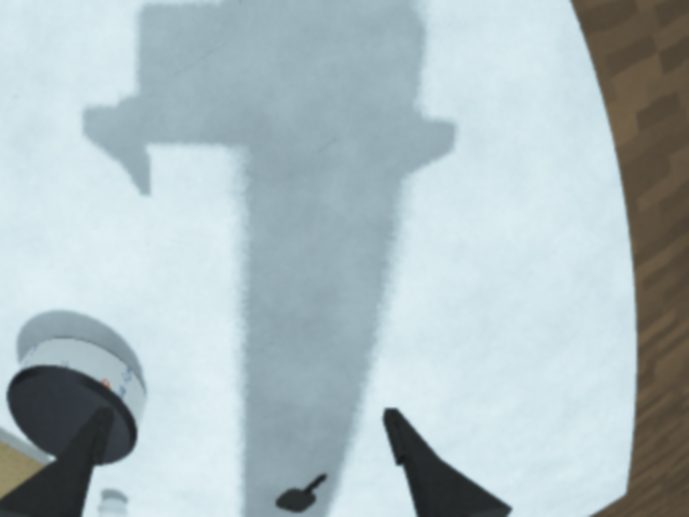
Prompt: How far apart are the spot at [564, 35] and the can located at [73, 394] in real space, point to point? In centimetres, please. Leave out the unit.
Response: 32.1

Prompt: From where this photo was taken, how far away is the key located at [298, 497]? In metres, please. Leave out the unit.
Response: 0.311

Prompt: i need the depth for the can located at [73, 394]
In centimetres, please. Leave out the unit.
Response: 20.1

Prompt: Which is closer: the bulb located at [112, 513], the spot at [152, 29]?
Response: spot at [152, 29]

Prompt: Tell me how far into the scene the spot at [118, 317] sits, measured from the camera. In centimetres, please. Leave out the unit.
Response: 22.4

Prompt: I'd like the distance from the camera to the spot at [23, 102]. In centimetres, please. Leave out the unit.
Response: 16.6

